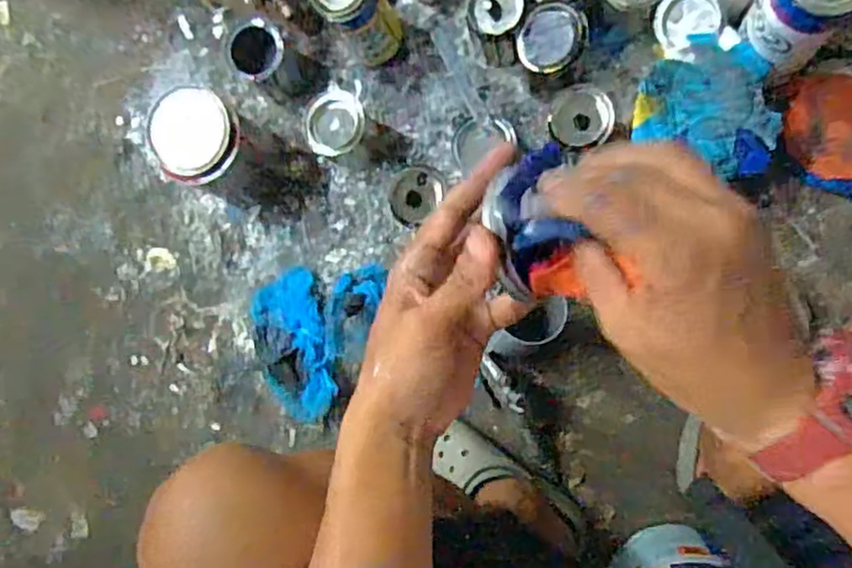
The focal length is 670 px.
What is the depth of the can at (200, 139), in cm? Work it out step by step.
Edges: (149, 149), (262, 149)
True span ~ 13.5 cm
Span in pixels = 262 - 149 = 113 px
Depth = focal length * true span / span in pixels = 670 * 13.5 / 113 = 80.0 cm
